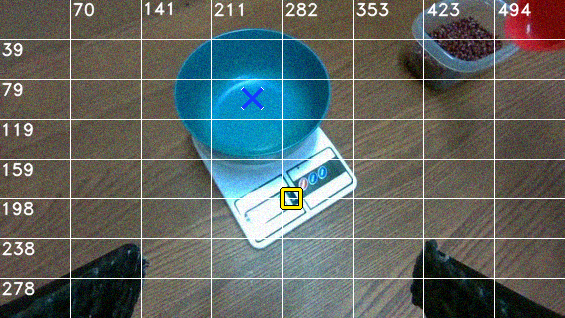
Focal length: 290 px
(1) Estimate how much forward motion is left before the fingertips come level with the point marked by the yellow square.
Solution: 218 mm
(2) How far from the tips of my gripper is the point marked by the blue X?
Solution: 304 mm
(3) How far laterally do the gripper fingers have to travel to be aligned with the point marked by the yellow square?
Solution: right 10 mm
